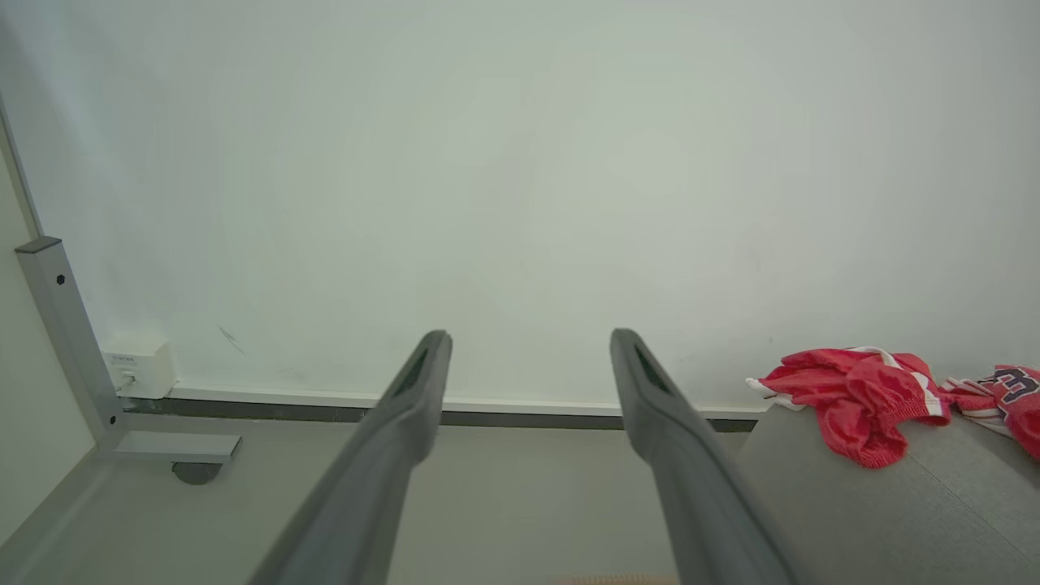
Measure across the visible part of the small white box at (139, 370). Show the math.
Physical size ≈ 10.4 cm
Opposite edges: (133, 337), (145, 397)
Size in pixels = √((145 - 133)² + (397 - 337)²) = 61 px
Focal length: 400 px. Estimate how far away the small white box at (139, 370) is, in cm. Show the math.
Distance = focal length × physical size / size in pixels = 400 × 10.4 / 61 = 68.2 cm
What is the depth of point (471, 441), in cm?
80.6
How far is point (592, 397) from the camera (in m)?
0.854
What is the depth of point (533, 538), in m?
0.641
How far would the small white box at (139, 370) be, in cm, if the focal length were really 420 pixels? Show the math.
Distance = focal length × physical size / size in pixels = 420 × 10.4 / 61 = 71.6 cm
